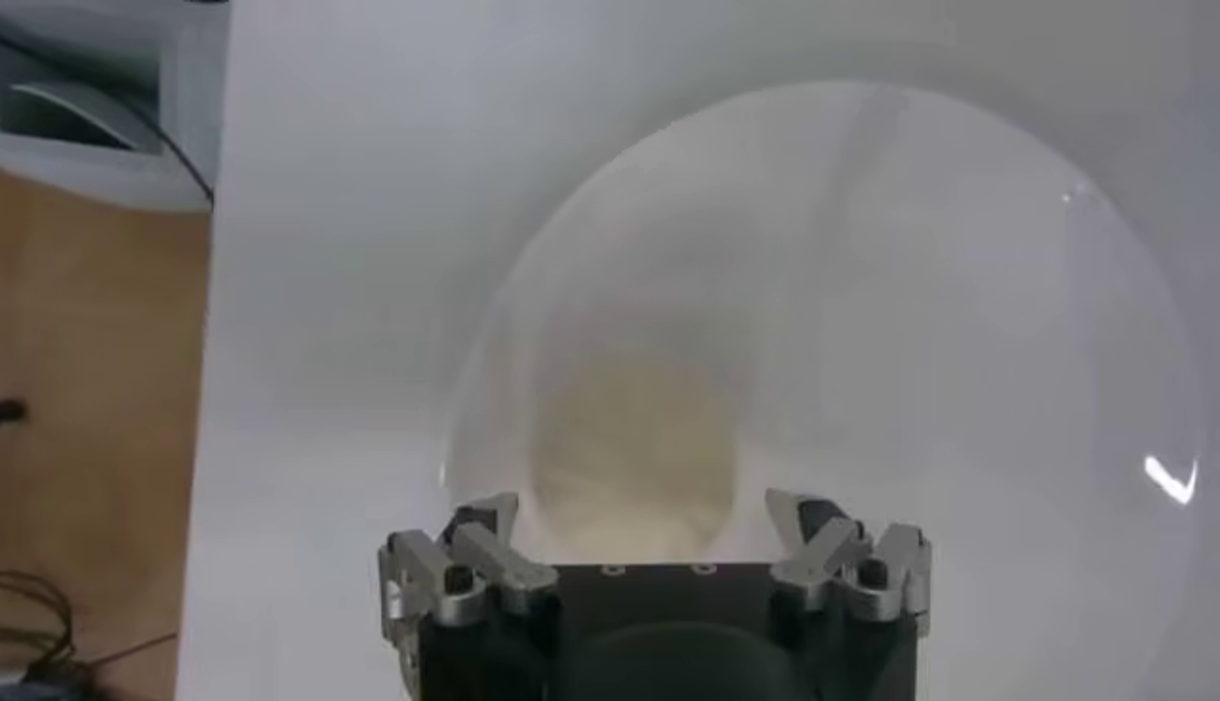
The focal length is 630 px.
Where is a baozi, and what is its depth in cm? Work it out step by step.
Position in the image: (633, 442)
Opposite edges: (534, 457), (734, 457)
Span in the image = 734 − 534 = 200 px
Actual span ≈ 8.0 cm
Depth = focal length × actual span ÷ span in the image = 630 × 8.0 ÷ 200 = 25.2 cm
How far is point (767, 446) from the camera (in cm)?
25.8
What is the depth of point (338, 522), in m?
0.243
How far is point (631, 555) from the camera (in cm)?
25.4
